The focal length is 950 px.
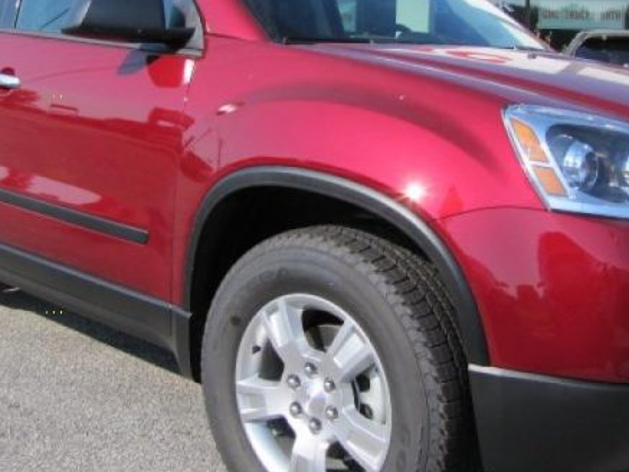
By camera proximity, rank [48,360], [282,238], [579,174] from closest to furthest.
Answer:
[579,174]
[282,238]
[48,360]

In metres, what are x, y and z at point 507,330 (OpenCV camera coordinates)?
(0.43, 0.21, 2.11)

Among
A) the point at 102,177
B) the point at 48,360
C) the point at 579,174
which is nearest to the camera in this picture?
the point at 579,174

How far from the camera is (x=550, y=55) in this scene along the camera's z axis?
136 inches

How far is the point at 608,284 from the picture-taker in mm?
2011

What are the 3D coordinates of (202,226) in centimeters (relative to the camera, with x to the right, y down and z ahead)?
(-32, -3, 275)

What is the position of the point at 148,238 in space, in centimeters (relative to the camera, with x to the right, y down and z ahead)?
(-51, 1, 295)

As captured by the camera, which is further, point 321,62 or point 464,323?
point 321,62

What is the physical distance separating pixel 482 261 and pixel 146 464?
149 cm

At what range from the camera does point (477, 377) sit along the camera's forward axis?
2158mm

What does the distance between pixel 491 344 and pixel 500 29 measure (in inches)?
79.2

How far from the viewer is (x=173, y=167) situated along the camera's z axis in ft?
9.29

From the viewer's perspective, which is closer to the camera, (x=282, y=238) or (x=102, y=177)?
(x=282, y=238)

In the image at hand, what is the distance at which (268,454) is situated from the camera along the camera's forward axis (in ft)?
8.65

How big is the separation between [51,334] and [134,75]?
5.88ft

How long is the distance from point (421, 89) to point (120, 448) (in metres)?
1.63

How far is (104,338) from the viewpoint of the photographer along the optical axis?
169 inches

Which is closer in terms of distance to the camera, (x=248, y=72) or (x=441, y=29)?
(x=248, y=72)

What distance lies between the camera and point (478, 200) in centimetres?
213

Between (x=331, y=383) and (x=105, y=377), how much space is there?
1.62 m

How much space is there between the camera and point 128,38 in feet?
9.34

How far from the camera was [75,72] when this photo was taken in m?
3.18

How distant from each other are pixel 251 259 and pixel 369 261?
16.5 inches
